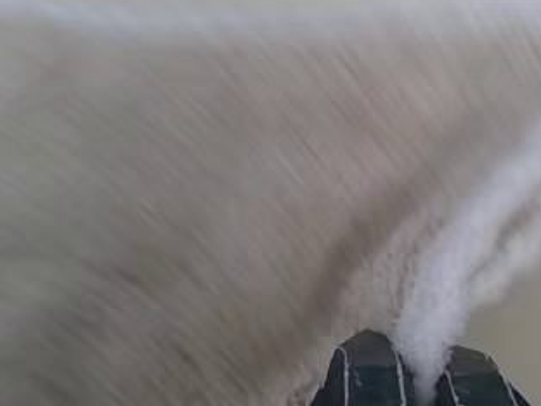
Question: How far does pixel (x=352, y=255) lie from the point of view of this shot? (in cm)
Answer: About 10.7 cm.

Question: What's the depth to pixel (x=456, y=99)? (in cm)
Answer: About 11.3 cm.

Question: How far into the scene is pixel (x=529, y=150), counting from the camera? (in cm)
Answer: About 10.6 cm.

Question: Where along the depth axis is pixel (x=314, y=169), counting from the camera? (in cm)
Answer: About 11.5 cm.

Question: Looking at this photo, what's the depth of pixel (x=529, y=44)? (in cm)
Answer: About 11.4 cm.

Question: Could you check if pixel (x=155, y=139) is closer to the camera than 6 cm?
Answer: No.

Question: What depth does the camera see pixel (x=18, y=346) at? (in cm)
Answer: About 10.8 cm.

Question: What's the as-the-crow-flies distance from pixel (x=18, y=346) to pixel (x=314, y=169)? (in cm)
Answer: About 5.4 cm.

